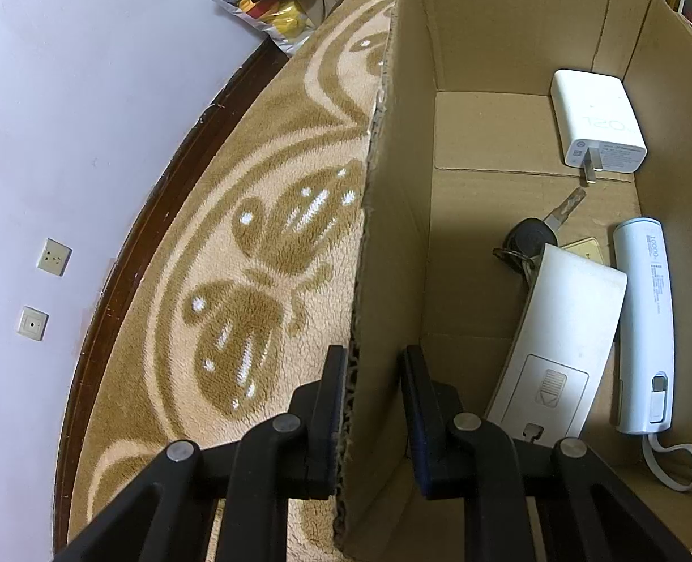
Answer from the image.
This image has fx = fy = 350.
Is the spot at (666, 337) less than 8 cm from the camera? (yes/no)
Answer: no
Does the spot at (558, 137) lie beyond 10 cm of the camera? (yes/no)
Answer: yes
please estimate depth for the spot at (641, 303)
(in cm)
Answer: Its depth is about 12.3 cm.
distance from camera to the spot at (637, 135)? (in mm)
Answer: The camera is 135 mm from the spot at (637, 135).
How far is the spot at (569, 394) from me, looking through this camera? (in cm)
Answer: It's roughly 13.1 cm from the lens.
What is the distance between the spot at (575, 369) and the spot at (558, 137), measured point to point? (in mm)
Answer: I'd say 145 mm.
